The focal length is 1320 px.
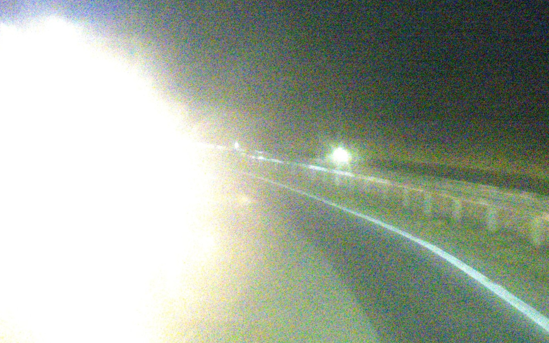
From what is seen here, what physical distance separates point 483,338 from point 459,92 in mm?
26691

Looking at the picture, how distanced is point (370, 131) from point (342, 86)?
13.4 metres

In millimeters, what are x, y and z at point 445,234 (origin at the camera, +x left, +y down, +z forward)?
(-2552, 930, 19725)

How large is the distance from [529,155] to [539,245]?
6.20 m

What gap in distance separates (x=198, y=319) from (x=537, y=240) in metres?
9.12

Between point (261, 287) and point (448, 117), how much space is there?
21607 millimetres

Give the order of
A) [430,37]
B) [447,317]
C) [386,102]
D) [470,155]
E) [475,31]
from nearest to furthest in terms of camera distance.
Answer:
[447,317], [470,155], [475,31], [430,37], [386,102]

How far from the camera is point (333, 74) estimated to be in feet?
194

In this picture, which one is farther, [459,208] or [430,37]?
[430,37]

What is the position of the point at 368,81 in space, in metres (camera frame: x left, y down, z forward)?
(-3.53, -3.36, 49.62)

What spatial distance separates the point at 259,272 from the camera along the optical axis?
15.1m

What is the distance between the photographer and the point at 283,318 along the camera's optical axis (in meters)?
11.4

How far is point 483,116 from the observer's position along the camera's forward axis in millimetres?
32368

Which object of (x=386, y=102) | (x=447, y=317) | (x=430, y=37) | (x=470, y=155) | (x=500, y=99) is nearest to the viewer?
(x=447, y=317)

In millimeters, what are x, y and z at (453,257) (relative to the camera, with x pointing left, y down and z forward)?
(-2249, 1079, 16627)

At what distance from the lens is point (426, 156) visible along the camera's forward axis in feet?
105

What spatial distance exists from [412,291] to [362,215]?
1211 cm

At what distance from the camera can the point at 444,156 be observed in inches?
1193

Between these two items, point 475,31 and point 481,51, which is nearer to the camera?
point 481,51

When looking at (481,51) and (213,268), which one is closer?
(213,268)

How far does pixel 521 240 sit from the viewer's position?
19.3 m

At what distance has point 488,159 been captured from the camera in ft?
87.8

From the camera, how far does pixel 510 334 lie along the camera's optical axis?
10.3 metres
